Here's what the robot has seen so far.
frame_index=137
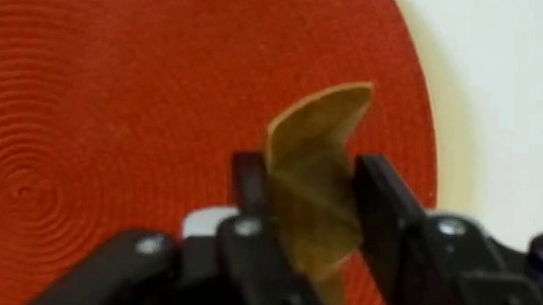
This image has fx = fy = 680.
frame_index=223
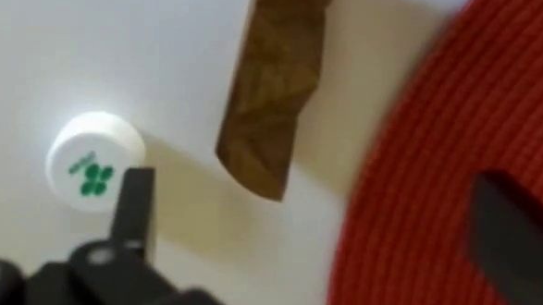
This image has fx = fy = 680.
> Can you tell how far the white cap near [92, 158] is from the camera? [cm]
20.3 centimetres
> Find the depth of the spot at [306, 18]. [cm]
18.9 centimetres
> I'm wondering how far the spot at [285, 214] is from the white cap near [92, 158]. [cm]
6.6 centimetres
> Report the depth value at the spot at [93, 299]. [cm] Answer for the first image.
10.3 centimetres
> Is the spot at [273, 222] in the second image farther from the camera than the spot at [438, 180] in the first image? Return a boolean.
false
